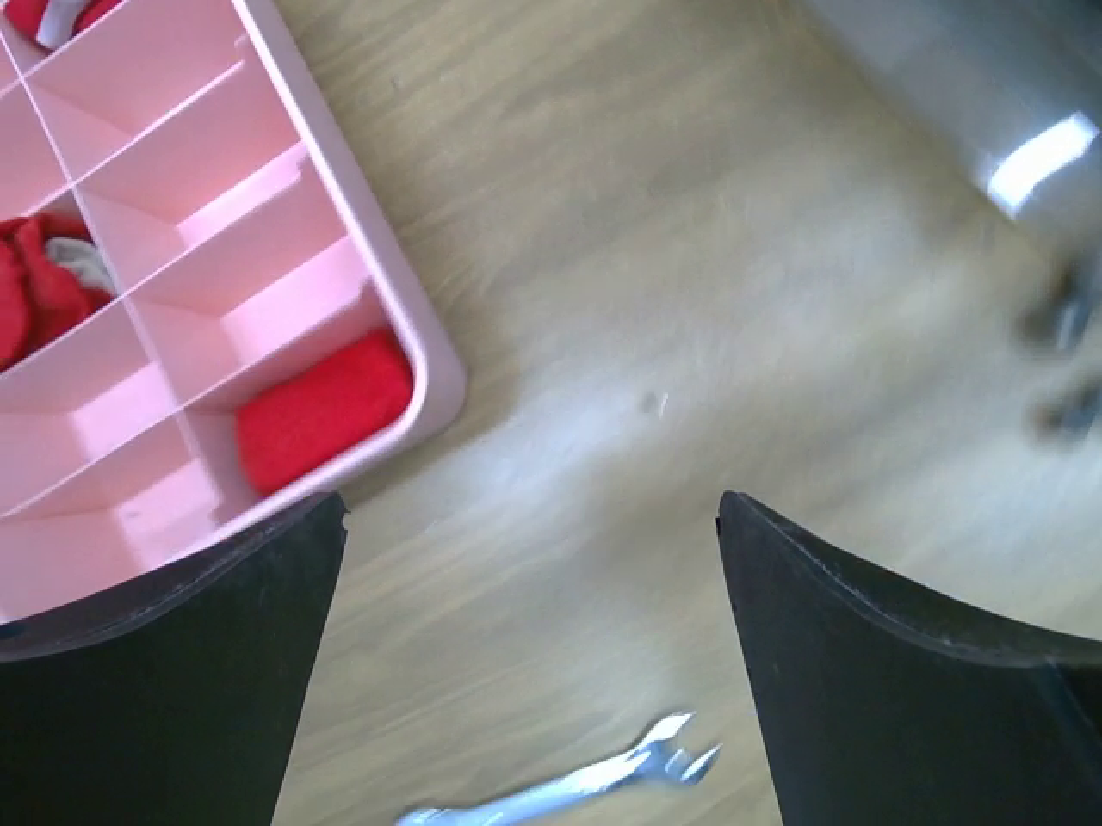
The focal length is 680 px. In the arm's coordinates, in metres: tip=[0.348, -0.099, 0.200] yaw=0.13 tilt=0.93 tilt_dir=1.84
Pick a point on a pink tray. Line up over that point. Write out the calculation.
Pink tray: pixel (178, 128)
Where the gripper would land: (614, 476)
Offset right in the image ≈ -0.193 m
Offset up in the image ≈ 0.162 m
Image right, in the arm's axes = (cos(yaw), sin(yaw)) = (cos(0.13), sin(0.13)) = (0.992, 0.130)
Image up, in the arm's axes = (-sin(yaw), cos(yaw)) = (-0.130, 0.992)
Move = offset right × image right + offset up × image up = -0.193 × (0.992, 0.130) + 0.162 × (-0.130, 0.992) = (-0.213, 0.136) m
Goal = tip + move = (0.348, -0.099) + (-0.213, 0.136) = (0.135, 0.037) m
Distance to move = √((-0.213)² + 0.136²) = 0.253 m
Lined up before moving (within 0.02 m)? 0.253 ≥ 0.02, so no
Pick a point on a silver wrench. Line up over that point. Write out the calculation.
Silver wrench: pixel (651, 758)
Where the gripper would land: (614, 476)
Offset right in the image ≈ 0.016 m
Offset up in the image ≈ -0.136 m
Image right, in the arm's axes = (cos(yaw), sin(yaw)) = (cos(0.13), sin(0.13)) = (0.992, 0.130)
Image up, in the arm's axes = (-sin(yaw), cos(yaw)) = (-0.130, 0.992)
Move = offset right × image right + offset up × image up = 0.016 × (0.992, 0.130) + (-0.136) × (-0.130, 0.992) = (0.034, -0.133) m
Goal = tip + move = (0.348, -0.099) + (0.034, -0.133) = (0.382, -0.232) m
Distance to move = √(0.034² + (-0.133)²) = 0.137 m
Lined up before moving (within 0.02 m)? 0.137 ≥ 0.02, so no
